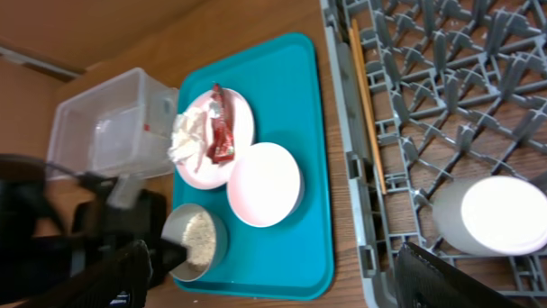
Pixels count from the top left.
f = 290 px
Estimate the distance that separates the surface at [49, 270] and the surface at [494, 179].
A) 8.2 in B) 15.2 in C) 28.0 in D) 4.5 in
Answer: B
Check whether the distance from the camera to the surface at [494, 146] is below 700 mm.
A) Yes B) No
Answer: A
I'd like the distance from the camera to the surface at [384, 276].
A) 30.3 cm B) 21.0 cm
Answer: A
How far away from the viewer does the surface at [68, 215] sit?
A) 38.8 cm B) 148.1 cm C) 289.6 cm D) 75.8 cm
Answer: D
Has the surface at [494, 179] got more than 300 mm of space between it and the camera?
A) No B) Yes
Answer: A
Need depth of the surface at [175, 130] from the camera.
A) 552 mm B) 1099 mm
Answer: A
